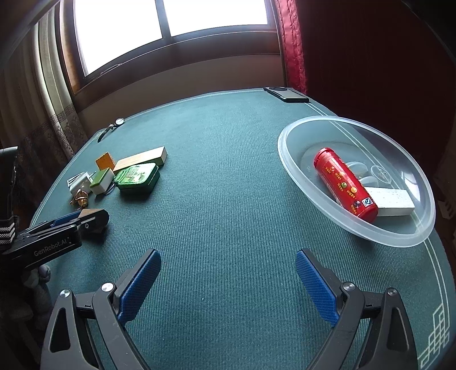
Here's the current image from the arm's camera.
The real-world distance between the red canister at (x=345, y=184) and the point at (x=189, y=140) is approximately 24 centimeters.
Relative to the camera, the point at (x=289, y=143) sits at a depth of 20 centimeters.
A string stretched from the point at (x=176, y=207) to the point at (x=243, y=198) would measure 7 centimeters.
